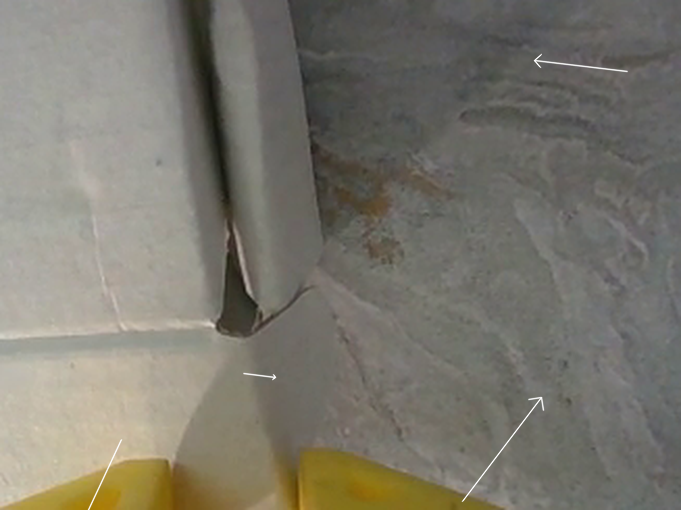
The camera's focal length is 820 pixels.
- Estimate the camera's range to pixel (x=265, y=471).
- It's roughly 9.5 cm from the lens.
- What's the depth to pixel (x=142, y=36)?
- Depth: 8.4 cm.
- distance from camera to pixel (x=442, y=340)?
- 12.1 cm from the camera.
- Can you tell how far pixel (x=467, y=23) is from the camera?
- That's 11.2 cm.
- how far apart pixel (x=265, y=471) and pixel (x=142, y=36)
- That's roughly 5.1 cm.
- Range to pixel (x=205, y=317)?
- Approximately 8.9 cm.
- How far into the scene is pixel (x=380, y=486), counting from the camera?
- About 8.5 cm from the camera.
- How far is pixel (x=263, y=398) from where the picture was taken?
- Estimated at 9.3 cm.
